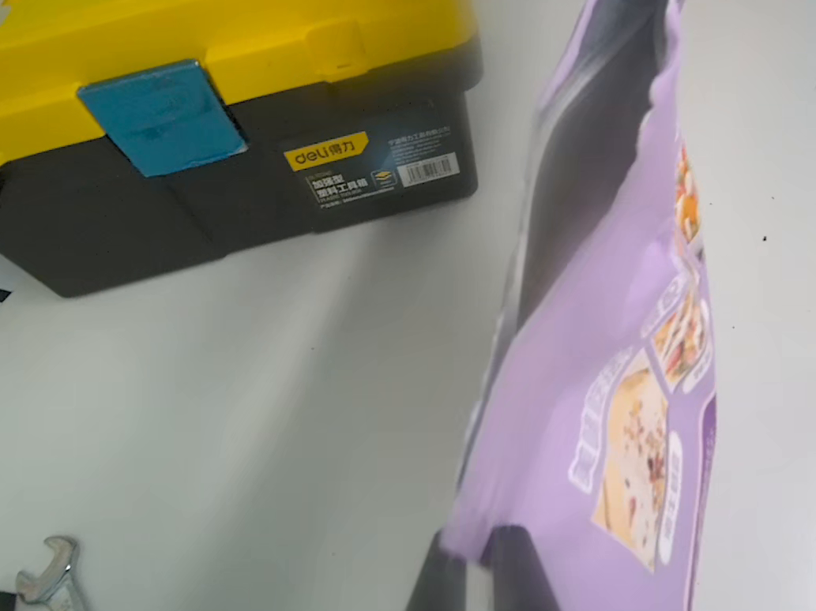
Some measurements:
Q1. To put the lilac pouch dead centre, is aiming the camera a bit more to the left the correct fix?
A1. No.

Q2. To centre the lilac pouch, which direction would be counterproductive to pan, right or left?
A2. Left.

